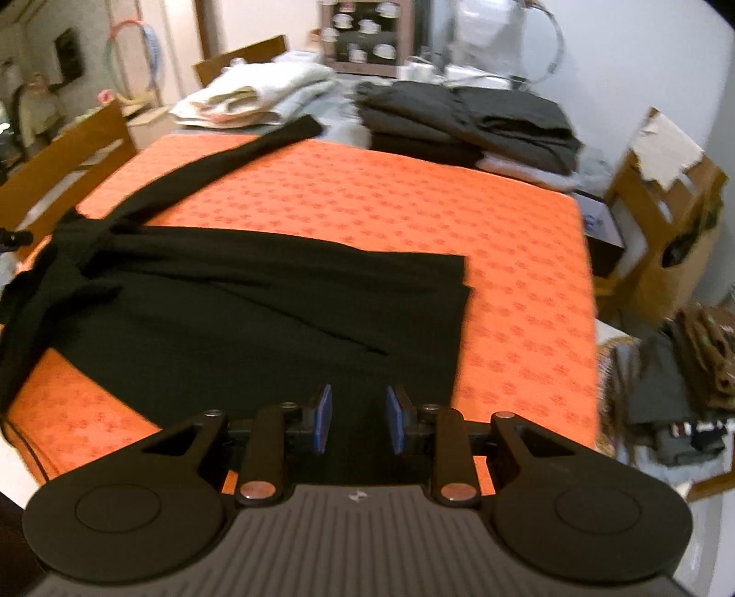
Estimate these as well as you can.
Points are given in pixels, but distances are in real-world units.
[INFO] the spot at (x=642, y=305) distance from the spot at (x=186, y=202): 38.5 inches
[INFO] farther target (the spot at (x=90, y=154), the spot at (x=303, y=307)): the spot at (x=90, y=154)
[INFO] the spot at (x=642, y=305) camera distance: 25.0 inches
